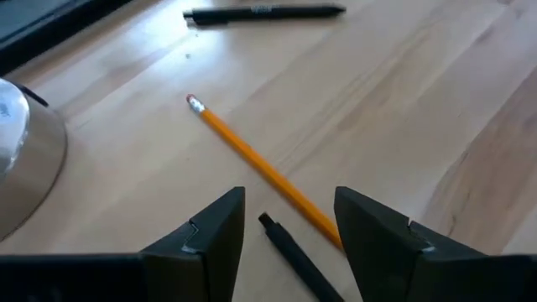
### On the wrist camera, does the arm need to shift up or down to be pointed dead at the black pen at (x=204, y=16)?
up

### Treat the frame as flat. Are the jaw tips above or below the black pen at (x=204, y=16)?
below

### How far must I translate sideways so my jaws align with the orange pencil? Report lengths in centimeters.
right by 1.1 cm

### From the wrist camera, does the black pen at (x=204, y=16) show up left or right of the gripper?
left

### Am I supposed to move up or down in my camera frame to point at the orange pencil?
down

